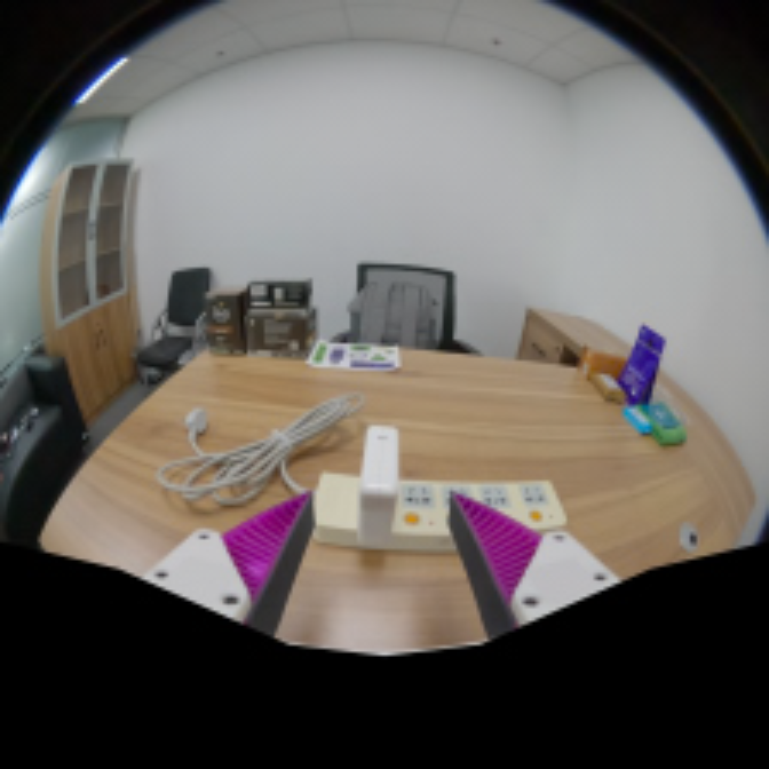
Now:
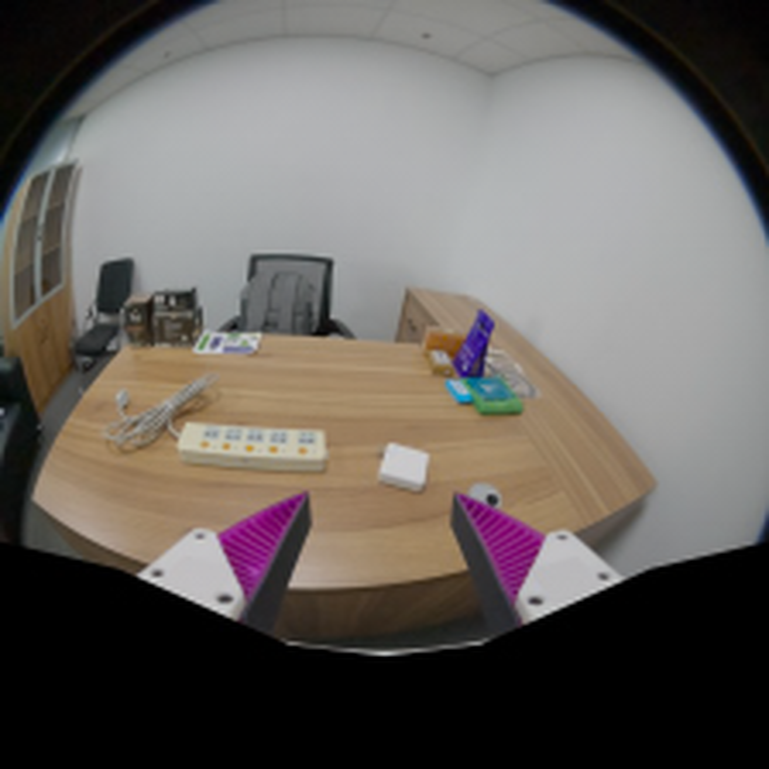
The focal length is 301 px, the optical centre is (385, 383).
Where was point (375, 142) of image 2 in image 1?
[474, 151]
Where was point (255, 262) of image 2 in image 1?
[364, 272]
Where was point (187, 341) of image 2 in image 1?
[297, 350]
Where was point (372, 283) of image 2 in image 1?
[483, 304]
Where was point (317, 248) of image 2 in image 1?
[424, 264]
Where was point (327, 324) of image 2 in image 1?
[451, 344]
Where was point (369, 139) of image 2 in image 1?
[467, 147]
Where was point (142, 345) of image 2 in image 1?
[229, 351]
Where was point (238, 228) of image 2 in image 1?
[334, 239]
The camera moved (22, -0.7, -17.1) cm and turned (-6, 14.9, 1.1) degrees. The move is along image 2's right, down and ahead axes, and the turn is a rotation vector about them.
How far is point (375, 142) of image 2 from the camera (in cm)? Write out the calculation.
Match in image 1: (474, 151)
Lens distortion: too large to triangulate
Depth ≈ 139.4 cm
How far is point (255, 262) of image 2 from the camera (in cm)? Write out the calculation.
Match in image 1: (364, 272)
Lens distortion: too large to triangulate
Depth ≈ 124.4 cm
